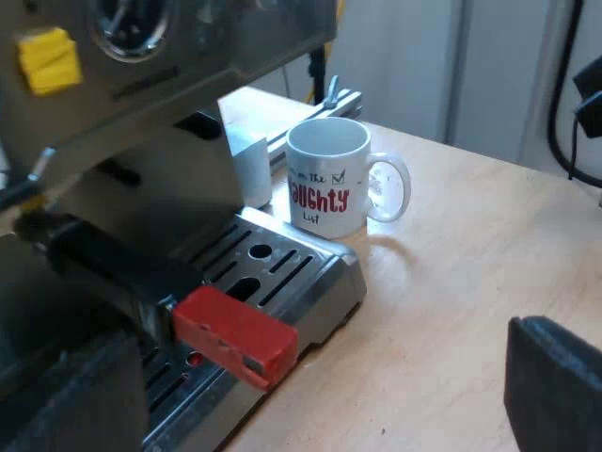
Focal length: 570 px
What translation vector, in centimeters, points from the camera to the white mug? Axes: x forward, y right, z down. 52.3, 1.9, -5.6
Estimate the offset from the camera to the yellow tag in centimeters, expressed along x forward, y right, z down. 20.7, -9.4, -6.5
